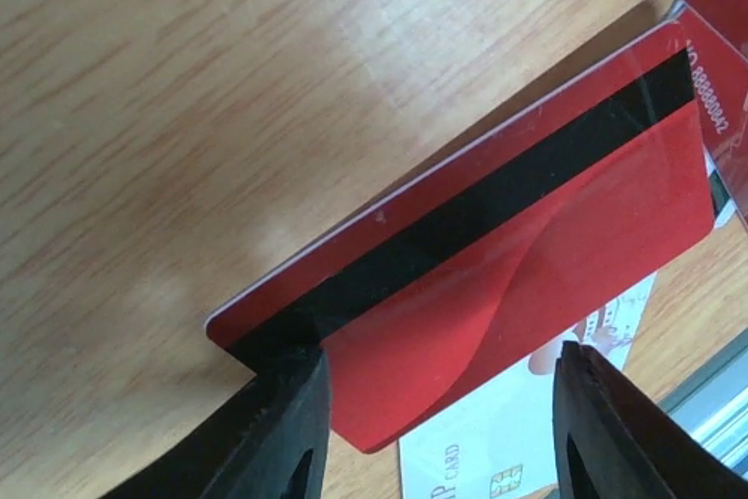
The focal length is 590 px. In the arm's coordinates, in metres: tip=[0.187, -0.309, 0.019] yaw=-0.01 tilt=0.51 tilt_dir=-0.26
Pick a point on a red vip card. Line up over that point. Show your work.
Red vip card: pixel (517, 236)
Going straight down, the gripper lands at: (415, 335)
Error right in the picture: about 0.020 m
Error up in the picture: about 0.016 m
Picture right, in the arm's axes = (cos(yaw), sin(yaw)) = (cos(-0.01), sin(-0.01)) = (1.000, -0.010)
Picture up, in the arm's axes = (-sin(yaw), cos(yaw)) = (0.010, 1.000)
Move = error right * picture right + error up * picture up = 0.020 * (1.000, -0.010) + 0.016 * (0.010, 1.000) = (0.020, 0.016) m
New position = tip + move = (0.187, -0.309) + (0.020, 0.016) = (0.207, -0.293) m
Length of the move = sqrt(0.020^2 + 0.016^2) = 0.026 m
Lined up before the move (within 0.02 m)? 0.026 >= 0.02, so no
